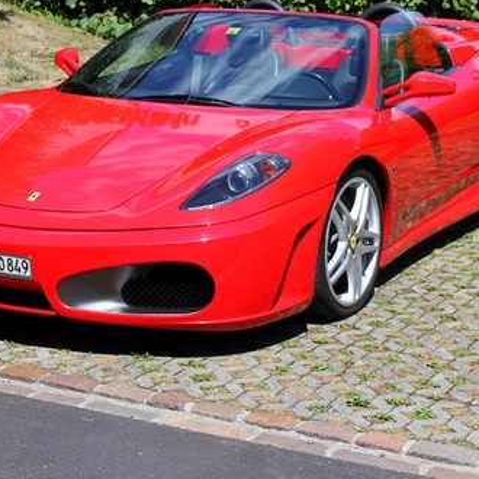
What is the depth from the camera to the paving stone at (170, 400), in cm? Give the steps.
Edges: (149, 397), (187, 403)
Actual size across the view: about 15.1 cm
Apparent size = sqrt((187 - 149)^2 + (403 - 397)^2) = 38 px
Focal length: about 1440 px
Depth = focal length * actual size / apparent size = 1440 * 15.1 / 38 = 572.2 cm
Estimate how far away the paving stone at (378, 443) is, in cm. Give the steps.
Edges: (357, 437), (403, 446)
Actual size across the view: about 17.5 cm
Apparent size = sqrt((403 - 357)^2 + (446 - 437)^2) = 47 px
Depth = focal length * actual size / apparent size = 1440 * 17.5 / 47 = 536.2 cm
